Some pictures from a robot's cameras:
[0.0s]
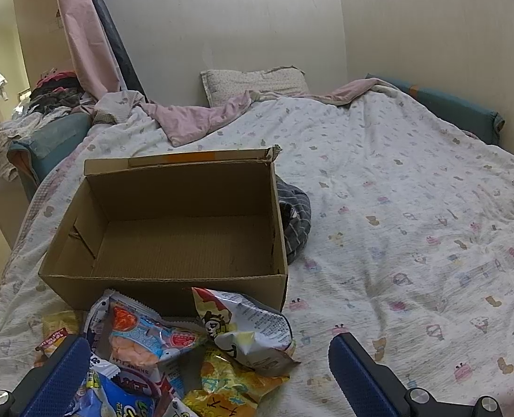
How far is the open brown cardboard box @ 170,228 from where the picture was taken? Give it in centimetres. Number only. 43.7
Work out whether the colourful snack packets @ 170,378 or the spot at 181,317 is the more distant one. spot at 181,317
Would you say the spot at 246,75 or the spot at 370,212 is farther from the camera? spot at 246,75
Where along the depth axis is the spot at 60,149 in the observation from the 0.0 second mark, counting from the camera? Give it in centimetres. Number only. 64.8
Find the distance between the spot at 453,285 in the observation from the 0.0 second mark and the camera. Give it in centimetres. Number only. 32.4
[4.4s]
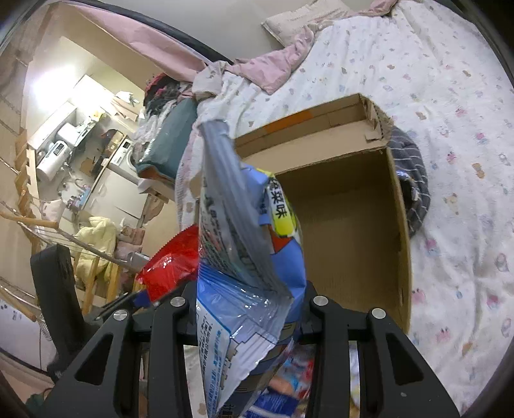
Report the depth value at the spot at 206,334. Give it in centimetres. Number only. 6.3
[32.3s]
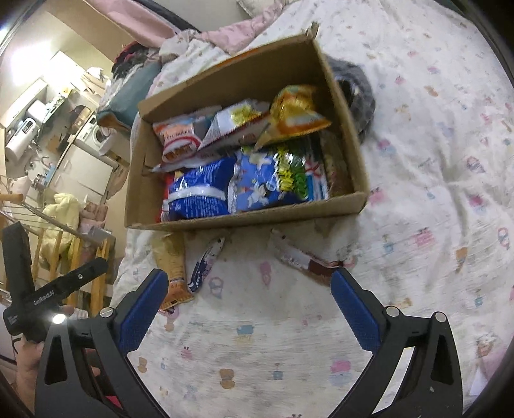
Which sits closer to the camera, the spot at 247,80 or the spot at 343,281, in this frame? spot at 343,281
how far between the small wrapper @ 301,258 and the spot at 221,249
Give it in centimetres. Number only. 10.7
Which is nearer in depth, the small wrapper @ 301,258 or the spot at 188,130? small wrapper @ 301,258
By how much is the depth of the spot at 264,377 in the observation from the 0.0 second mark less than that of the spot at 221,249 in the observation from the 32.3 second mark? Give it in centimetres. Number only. 3.6
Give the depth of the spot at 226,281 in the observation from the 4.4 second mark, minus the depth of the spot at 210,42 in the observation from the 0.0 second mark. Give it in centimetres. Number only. -149.3
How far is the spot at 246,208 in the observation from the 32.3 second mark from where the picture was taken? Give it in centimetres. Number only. 20.8
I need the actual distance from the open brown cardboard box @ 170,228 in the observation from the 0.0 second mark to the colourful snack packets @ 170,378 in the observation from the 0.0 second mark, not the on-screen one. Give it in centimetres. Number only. 25.1
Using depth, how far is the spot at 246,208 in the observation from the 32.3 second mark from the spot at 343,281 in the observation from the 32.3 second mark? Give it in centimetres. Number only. 13.5
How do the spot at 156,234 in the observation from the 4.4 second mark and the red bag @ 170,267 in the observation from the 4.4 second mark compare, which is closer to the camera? red bag @ 170,267 in the observation from the 4.4 second mark
